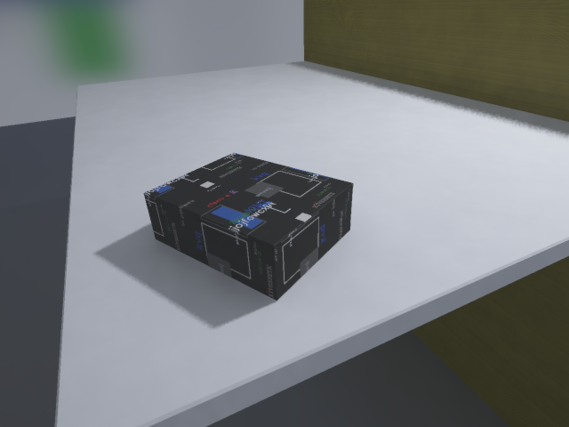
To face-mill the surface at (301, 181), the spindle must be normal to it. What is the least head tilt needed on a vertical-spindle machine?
0°
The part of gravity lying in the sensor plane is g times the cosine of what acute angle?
30°
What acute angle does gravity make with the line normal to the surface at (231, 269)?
90°
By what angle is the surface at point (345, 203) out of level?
90°
